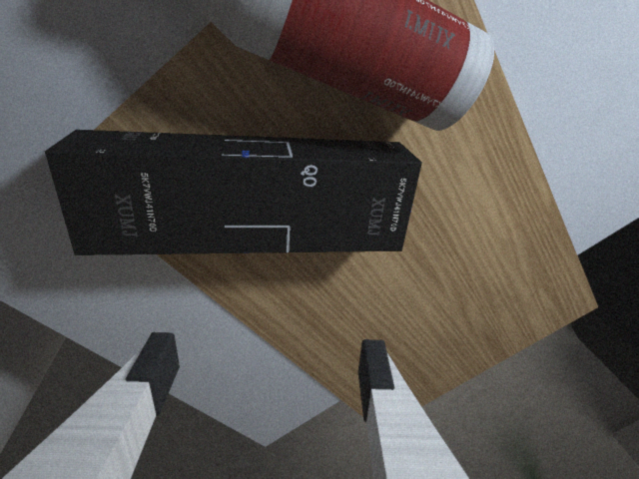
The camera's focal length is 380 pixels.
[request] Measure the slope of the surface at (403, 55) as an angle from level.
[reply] 1 degree.
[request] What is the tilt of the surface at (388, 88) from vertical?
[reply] 54 degrees.
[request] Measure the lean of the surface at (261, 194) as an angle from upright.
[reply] 90 degrees.
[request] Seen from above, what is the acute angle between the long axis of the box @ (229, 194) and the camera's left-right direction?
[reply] 5 degrees.
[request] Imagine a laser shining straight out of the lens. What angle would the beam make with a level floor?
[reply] 58 degrees.
